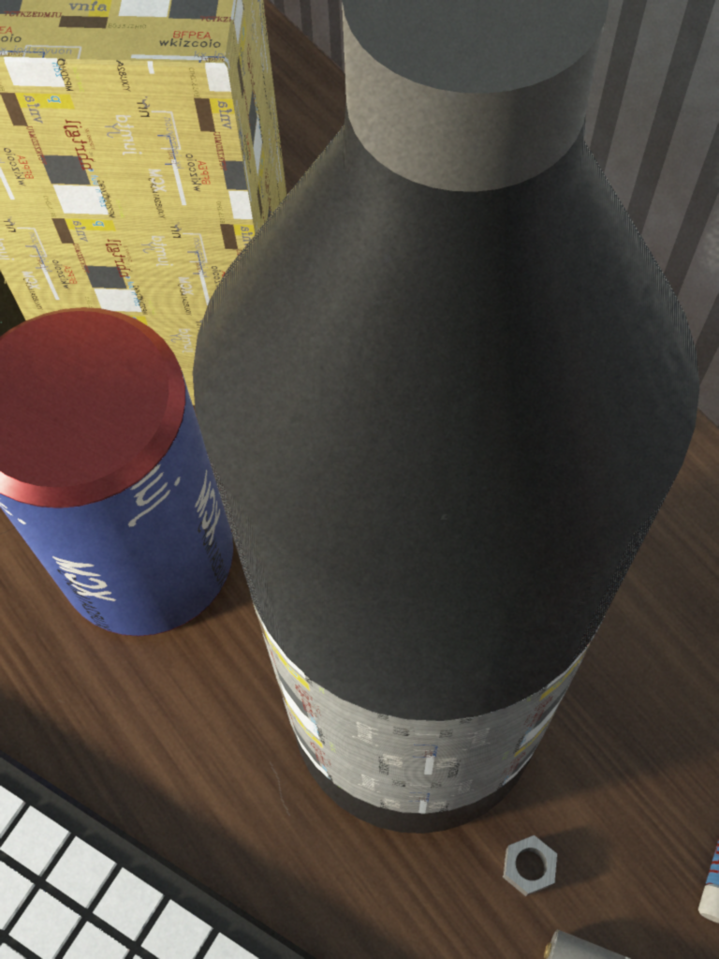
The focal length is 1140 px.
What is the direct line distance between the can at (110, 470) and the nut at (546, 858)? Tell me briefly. 192 millimetres
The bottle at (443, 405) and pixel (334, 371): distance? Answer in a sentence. That's roughly 16 millimetres.
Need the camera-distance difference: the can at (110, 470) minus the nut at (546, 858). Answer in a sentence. That's about -61 millimetres.
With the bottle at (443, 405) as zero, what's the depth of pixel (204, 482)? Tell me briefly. by 207 millimetres
